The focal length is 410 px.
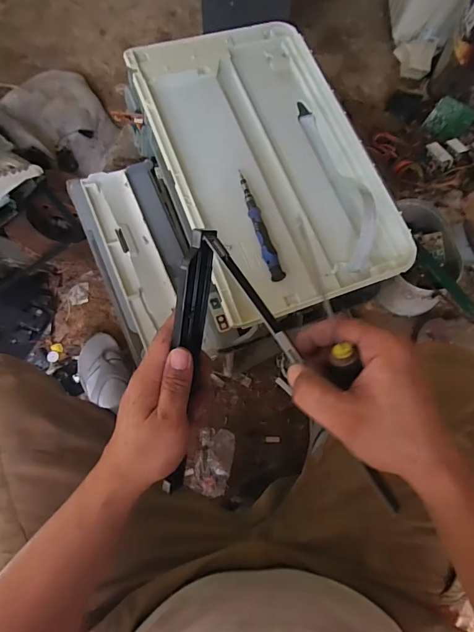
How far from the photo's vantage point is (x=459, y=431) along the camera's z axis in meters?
0.423

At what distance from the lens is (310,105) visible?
59.7 cm

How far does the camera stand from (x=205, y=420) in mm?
912

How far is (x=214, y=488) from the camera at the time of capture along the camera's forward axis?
0.843 m

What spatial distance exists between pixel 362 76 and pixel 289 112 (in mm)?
907

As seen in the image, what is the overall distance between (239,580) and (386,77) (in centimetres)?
145.2

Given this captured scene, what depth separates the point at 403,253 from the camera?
519mm

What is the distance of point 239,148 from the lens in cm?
54.0

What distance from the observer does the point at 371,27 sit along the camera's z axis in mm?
1310

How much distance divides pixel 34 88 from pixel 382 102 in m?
0.995

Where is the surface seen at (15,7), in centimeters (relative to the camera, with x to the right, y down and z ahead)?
(-72.2, -100.4, 131.9)

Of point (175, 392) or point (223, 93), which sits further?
point (223, 93)

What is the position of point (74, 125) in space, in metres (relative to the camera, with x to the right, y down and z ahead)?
(-0.438, -0.513, 1.092)

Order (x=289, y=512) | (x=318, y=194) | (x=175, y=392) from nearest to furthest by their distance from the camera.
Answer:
(x=175, y=392) → (x=289, y=512) → (x=318, y=194)

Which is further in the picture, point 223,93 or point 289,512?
point 223,93

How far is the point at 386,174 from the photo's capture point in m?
1.042

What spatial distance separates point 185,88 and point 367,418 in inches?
20.29

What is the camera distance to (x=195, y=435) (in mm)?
890

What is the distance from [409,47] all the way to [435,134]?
11.31 inches

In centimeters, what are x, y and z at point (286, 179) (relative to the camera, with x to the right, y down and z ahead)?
(6.6, -18.4, 54.4)

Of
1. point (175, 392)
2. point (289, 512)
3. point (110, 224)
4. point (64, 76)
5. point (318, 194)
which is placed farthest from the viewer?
point (64, 76)

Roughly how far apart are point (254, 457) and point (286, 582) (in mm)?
534

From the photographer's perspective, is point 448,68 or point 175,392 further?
point 448,68
